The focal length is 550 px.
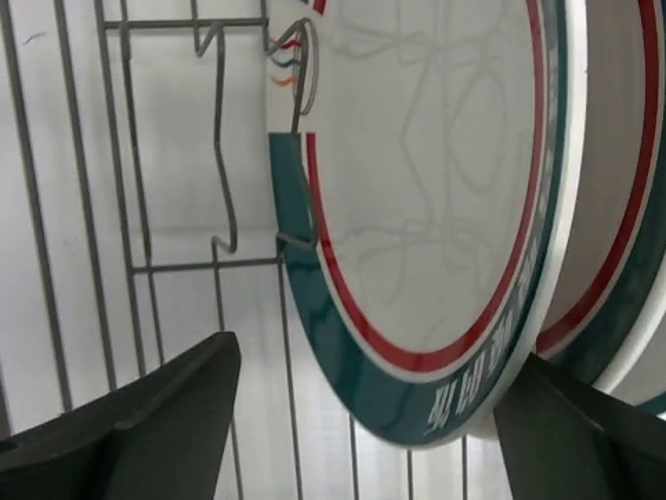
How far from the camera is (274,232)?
0.280 metres

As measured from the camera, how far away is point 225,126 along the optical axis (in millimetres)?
272

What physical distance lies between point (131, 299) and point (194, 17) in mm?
140

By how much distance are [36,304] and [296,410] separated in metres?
0.143

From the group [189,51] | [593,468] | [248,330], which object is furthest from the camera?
[248,330]

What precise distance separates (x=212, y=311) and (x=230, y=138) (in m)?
0.088

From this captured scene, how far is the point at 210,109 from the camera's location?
27.0cm

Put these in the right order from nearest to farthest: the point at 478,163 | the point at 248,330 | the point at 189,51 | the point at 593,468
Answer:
the point at 593,468
the point at 478,163
the point at 189,51
the point at 248,330

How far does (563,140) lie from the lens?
8.5cm

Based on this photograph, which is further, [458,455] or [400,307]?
[458,455]

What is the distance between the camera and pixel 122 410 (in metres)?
0.093

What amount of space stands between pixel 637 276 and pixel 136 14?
0.249 m

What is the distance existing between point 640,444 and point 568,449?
1.7 centimetres

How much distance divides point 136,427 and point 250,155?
7.98 inches

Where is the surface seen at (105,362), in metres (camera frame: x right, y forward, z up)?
(-0.117, 0.285, -0.058)

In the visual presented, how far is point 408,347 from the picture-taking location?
0.505 feet

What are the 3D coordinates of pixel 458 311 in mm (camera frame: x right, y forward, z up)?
(30, 130, -15)

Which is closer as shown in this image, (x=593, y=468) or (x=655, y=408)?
(x=593, y=468)

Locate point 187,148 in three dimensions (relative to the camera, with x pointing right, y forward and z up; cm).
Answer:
(-7.1, 27.2, 4.9)

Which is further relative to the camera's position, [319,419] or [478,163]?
[319,419]

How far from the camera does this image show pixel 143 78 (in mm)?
267

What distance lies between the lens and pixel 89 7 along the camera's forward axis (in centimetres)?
26.1

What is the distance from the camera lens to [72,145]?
26.9 cm
